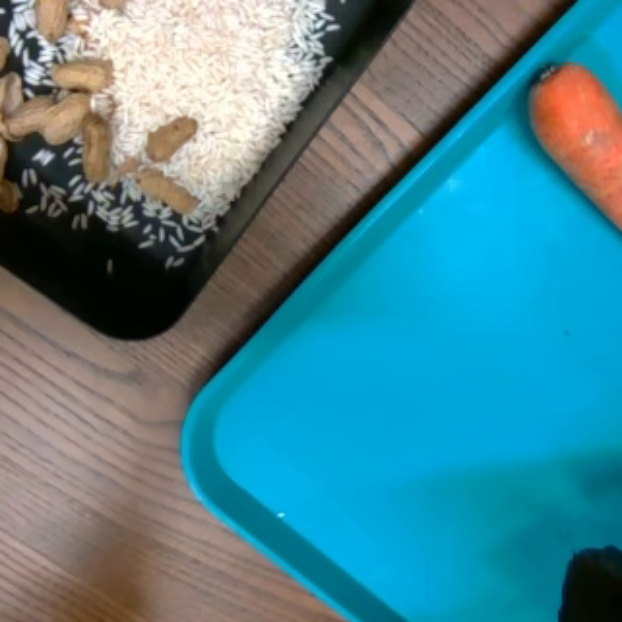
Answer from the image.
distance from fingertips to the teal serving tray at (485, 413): 0.235 meters.
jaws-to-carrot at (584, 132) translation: 0.121 meters right, 0.042 meters up and 0.178 meters forward.
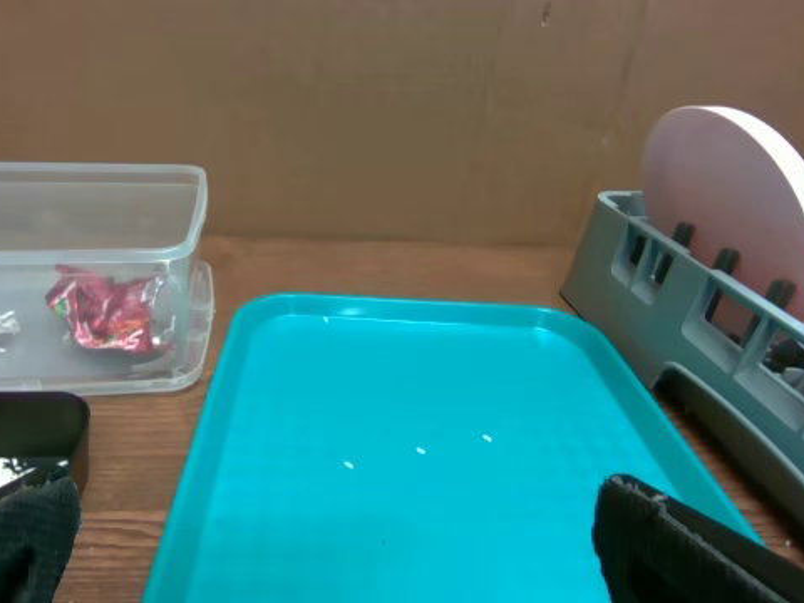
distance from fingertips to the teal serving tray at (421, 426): 0.268 meters.
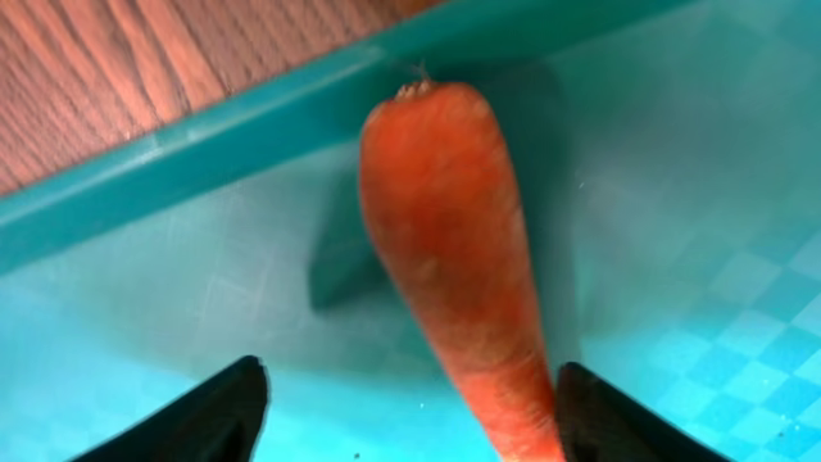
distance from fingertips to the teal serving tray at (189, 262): 0.064 meters.
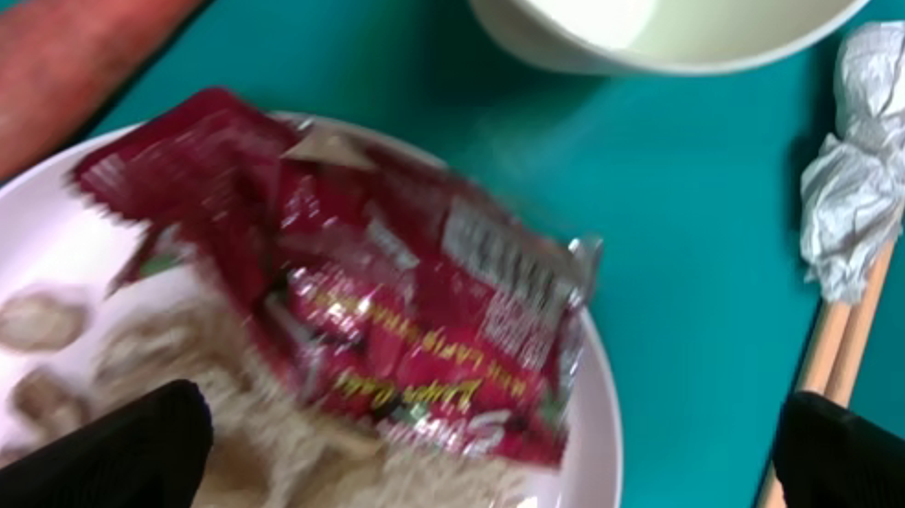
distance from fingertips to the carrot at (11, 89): 0.125 meters.
